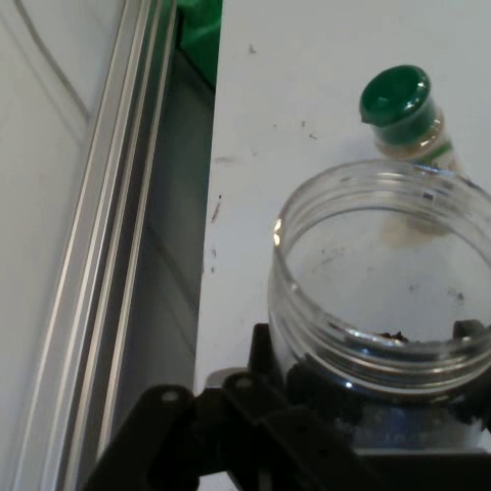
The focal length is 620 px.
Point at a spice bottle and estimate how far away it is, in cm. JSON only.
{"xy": [400, 109], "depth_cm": 31.2}
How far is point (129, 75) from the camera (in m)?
0.731
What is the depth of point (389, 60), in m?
0.488
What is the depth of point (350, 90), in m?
0.494
